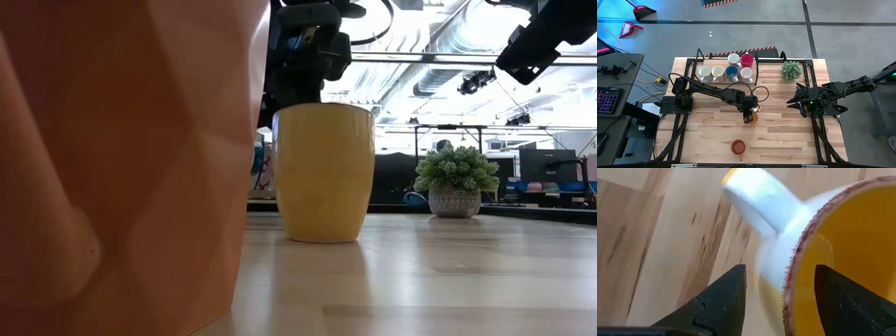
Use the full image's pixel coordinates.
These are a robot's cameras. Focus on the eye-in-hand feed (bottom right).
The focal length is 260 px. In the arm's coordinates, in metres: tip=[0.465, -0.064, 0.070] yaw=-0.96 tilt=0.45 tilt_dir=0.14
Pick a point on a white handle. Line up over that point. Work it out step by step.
White handle: at (758, 190)
Going straight down, the gripper lands at: (752, 263)
Offset right in the picture ≈ -0.014 m, ignoring height (the point only appears right of the landing spot because of the viewpoint)
Offset up in the picture ≈ 0.034 m
Picture right, in the arm's axes = (cos(yaw), sin(yaw)) = (cos(-0.96), sin(-0.96)) = (0.574, -0.819)
Picture up, in the arm's axes = (-sin(yaw), cos(yaw)) = (0.819, 0.574)
Move = offset right × picture right + offset up × picture up = -0.014 × (0.574, -0.819) + 0.034 × (0.819, 0.574) = (0.020, 0.031) m
New position = tip + move = (0.465, -0.064) + (0.020, 0.031) = (0.485, -0.033) m
Distance to move = √(0.020² + 0.031²) = 0.037 m
Lined up before the move (within 0.02 m)? 0.037 ≥ 0.02, so no
